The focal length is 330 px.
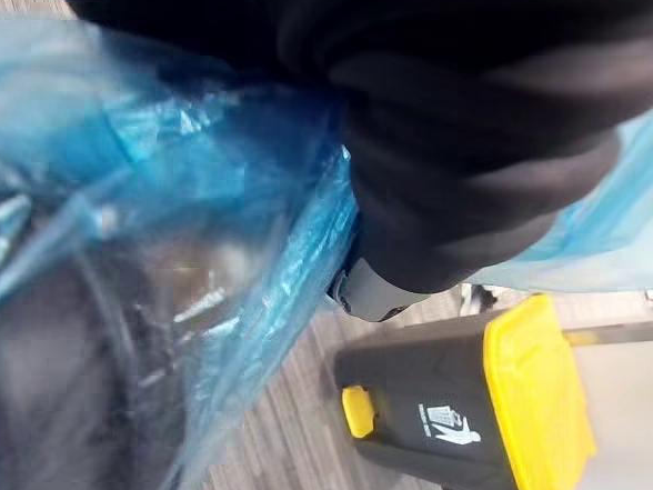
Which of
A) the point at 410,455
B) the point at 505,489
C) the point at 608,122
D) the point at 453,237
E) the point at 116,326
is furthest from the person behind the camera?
the point at 410,455

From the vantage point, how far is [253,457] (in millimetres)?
669

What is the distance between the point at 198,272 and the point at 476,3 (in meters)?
0.098

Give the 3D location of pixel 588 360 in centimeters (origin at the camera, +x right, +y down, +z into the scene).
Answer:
(57.9, 25.6, 73.7)

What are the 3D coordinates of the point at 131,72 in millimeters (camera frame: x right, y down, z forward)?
(-63, -56, 112)

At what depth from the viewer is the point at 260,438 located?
0.689 m

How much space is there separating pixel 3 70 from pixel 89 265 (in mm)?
86

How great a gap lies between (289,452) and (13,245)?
76.6 centimetres

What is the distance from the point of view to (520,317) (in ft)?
2.112

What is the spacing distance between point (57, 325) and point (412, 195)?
115 millimetres

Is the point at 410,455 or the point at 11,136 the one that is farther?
the point at 410,455

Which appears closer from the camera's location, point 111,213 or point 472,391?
point 111,213

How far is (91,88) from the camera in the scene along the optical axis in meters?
0.118

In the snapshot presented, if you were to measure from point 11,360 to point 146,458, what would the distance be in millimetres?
51

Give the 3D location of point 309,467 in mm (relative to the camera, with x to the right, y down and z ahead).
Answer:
(-39, 507, 745)

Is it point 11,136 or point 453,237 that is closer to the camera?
point 453,237

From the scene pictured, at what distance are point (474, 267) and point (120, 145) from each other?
0.384 ft

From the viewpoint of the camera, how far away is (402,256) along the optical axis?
0.085m

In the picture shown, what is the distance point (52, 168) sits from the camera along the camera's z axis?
0.116 metres

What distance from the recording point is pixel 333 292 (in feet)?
0.422

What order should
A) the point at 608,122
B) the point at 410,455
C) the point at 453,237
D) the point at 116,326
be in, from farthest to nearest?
the point at 410,455, the point at 116,326, the point at 453,237, the point at 608,122

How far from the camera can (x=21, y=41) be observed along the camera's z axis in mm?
130

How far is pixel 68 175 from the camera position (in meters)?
0.116
